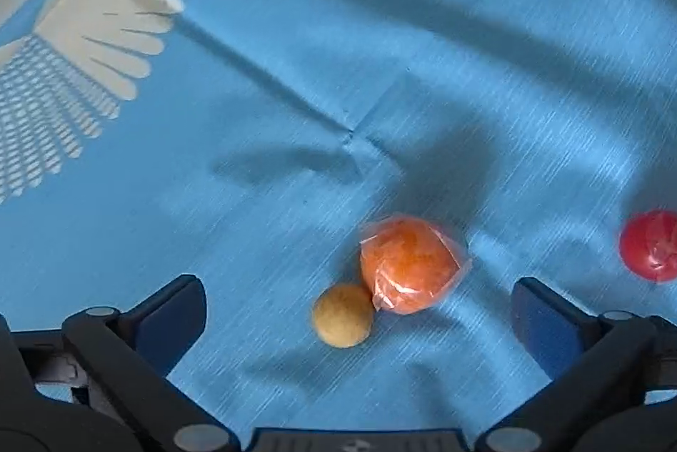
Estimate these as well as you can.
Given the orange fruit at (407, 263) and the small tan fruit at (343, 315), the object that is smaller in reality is the small tan fruit.
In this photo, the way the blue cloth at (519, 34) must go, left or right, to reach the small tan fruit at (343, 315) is left.
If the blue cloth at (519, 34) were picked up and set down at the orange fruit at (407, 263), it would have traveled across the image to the left.
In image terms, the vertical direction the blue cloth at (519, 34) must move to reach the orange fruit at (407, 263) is down.
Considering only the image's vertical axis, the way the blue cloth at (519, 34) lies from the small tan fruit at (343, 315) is up.
